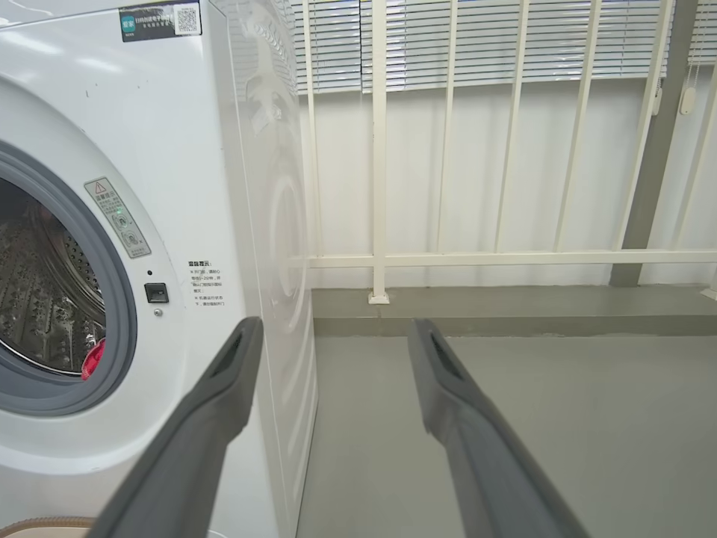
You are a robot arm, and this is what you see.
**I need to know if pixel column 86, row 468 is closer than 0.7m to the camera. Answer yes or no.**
Yes

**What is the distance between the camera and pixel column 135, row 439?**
About 0.428m

